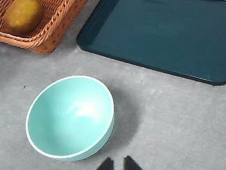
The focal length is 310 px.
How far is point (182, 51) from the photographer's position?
1.565 feet

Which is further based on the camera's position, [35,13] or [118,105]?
[35,13]

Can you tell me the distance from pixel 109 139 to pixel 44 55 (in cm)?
20.7

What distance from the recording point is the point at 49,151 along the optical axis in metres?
0.40

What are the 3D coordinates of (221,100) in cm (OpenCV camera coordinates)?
(14.7, 2.2, 42.1)

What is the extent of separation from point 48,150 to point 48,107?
0.228 feet

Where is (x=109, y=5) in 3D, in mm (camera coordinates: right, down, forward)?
(-6, -144, 573)

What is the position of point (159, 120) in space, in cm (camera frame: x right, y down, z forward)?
(6.4, 5.0, 42.8)

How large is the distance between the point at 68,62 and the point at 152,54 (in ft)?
0.47

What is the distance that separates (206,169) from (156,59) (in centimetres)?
18.3

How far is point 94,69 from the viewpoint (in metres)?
0.51

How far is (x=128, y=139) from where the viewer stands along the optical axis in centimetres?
42.5

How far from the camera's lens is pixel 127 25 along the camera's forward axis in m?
0.54

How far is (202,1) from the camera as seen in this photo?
52.3cm

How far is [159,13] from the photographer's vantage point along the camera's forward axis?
0.53m

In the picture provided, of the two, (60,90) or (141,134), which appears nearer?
(141,134)

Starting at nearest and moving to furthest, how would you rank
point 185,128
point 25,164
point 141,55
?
point 185,128
point 25,164
point 141,55

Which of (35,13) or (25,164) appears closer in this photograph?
(25,164)

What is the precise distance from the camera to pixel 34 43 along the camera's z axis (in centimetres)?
48.6

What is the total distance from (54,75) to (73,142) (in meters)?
0.13

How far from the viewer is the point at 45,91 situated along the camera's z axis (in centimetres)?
43.9

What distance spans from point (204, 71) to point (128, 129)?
0.14 metres

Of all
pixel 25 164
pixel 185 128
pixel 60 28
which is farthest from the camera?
pixel 60 28
